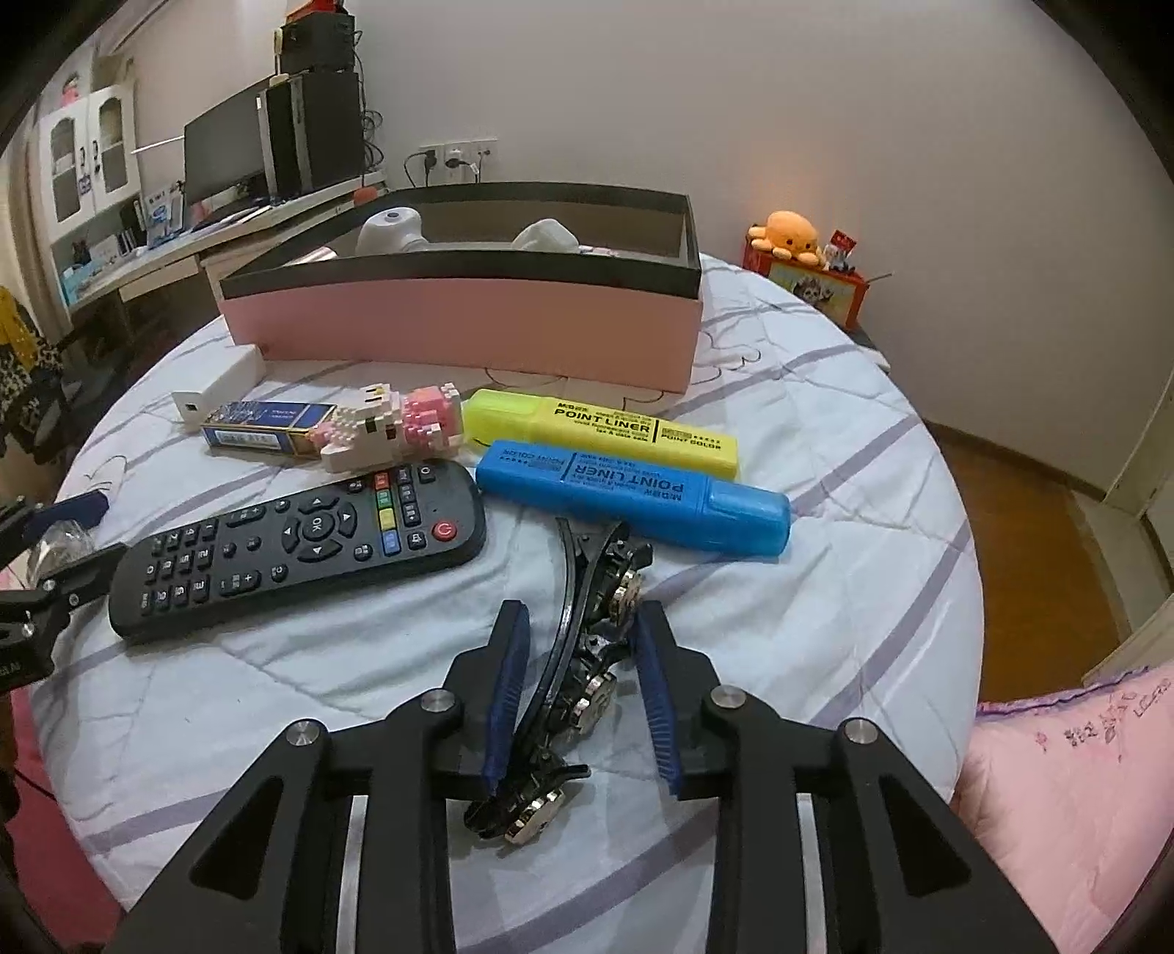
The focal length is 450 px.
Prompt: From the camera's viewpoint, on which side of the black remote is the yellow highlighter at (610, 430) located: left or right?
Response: Right.

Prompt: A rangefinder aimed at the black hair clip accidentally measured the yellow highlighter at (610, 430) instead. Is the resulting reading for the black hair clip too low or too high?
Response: Too high.

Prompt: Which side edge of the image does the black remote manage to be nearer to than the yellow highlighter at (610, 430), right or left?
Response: Left.

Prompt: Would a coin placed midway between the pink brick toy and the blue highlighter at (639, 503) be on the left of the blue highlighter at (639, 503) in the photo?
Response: Yes.

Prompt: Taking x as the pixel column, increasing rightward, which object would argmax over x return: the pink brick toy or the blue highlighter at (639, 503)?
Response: The blue highlighter.

